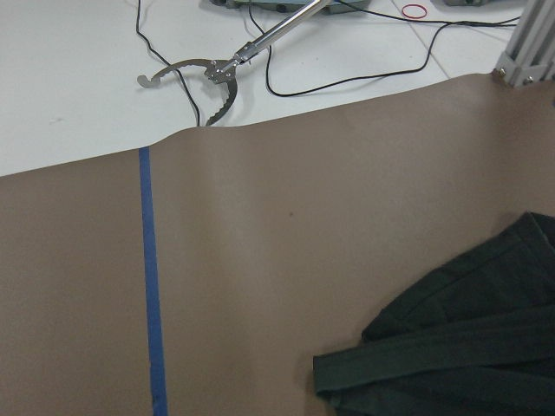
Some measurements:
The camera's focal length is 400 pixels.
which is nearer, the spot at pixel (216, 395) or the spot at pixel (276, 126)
The spot at pixel (216, 395).
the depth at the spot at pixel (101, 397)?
26.4 cm.
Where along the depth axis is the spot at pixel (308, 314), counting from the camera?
28.9 cm.
